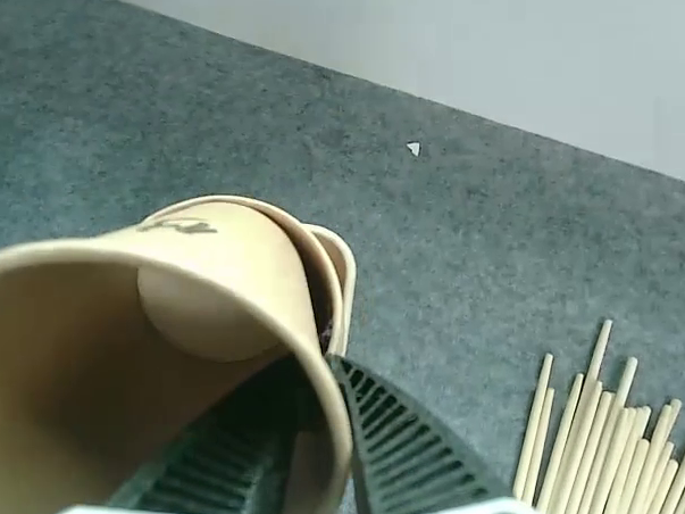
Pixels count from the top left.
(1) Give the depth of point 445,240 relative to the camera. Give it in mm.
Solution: 349mm
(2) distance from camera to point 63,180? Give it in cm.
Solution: 36.1cm
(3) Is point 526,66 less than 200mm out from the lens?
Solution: no
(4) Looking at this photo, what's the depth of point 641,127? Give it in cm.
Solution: 35.1cm
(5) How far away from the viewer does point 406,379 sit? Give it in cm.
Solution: 31.0cm
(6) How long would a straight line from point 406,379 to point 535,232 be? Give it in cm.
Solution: 13.8cm
